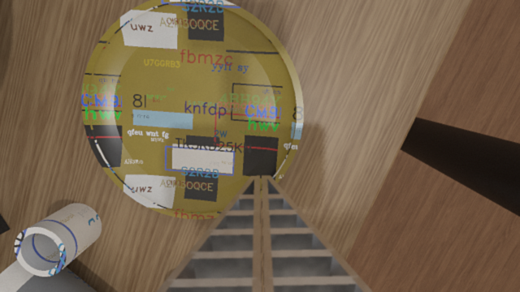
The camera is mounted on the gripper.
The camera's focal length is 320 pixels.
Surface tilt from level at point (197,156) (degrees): 0
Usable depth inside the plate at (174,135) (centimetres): 0.8
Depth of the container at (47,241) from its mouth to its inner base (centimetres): 3.5
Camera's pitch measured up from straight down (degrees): 12
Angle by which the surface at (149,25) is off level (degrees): 24
